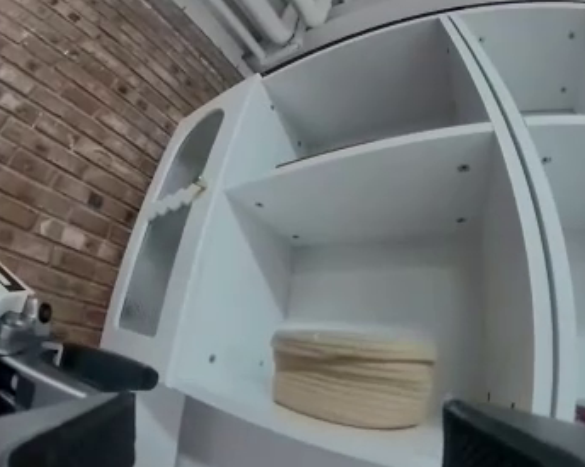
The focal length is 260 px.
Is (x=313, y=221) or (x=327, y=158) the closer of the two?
(x=327, y=158)

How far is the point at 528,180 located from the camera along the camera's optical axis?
0.601 feet

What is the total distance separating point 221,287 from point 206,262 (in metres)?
0.049

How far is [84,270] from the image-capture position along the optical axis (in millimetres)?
535

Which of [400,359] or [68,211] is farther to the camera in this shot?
[68,211]

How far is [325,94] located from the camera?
560mm

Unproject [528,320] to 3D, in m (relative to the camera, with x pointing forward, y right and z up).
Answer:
(0.150, 0.185, -0.060)

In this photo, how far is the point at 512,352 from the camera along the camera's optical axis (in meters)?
0.177

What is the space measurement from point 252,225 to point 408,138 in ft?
0.984

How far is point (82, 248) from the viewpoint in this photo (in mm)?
540

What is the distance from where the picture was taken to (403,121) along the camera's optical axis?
57.5 centimetres

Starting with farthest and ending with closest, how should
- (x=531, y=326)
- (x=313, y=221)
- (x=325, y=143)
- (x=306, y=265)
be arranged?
(x=325, y=143) → (x=306, y=265) → (x=313, y=221) → (x=531, y=326)

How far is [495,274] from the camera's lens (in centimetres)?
26.7

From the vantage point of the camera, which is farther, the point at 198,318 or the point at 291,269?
the point at 291,269

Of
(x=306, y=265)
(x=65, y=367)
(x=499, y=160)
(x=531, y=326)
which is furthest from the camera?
(x=306, y=265)

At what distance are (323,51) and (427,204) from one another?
368 millimetres

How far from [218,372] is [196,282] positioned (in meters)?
0.147

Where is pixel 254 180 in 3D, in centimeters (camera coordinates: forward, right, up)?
(38.8, -5.7, 8.0)

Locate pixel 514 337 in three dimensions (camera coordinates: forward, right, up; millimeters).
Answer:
(178, 206, -87)

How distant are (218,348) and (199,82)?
3.272 feet

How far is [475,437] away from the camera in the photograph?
5.6 centimetres

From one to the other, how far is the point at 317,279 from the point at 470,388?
349 millimetres

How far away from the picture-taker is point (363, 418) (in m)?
0.201
